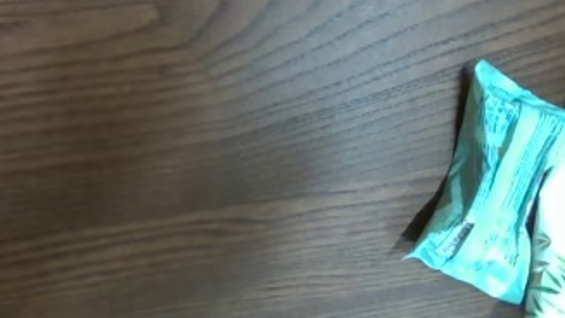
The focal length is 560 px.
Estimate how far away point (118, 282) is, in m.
0.340
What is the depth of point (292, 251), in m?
0.353
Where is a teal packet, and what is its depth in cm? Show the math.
Position in the image: (517, 133)
Opposite edges: (457, 279), (536, 96)
Apparent size = √((536 - 457)² + (279 - 96)²) = 199 px
Physical size ≈ 11.9 cm
Distance = focal length × physical size / apparent size = 560 × 11.9 / 199 = 33.5 cm
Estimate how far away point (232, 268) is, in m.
0.349
